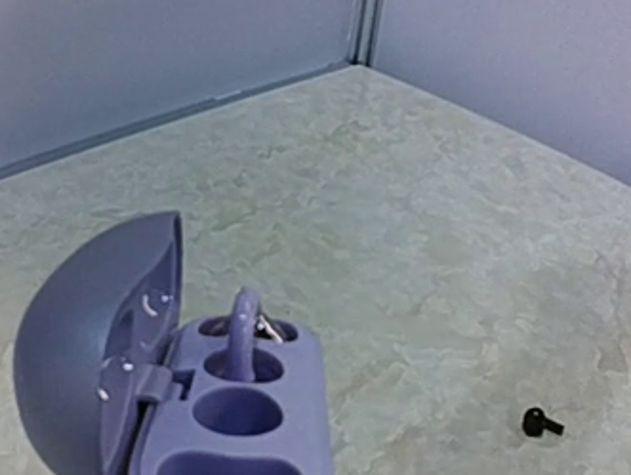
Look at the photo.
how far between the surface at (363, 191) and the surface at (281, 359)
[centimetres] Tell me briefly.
53.6 centimeters
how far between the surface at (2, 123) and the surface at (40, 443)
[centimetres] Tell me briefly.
58.6 centimeters
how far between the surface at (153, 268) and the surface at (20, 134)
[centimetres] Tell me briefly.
58.2 centimeters
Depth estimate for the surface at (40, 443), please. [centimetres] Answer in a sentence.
That's 7.1 centimeters.
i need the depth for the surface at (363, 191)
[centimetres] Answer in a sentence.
It's 63.6 centimeters away.
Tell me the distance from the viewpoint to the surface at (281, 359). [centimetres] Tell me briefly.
About 10.6 centimeters from the camera.
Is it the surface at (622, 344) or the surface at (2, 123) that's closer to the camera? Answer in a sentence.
The surface at (622, 344) is closest.
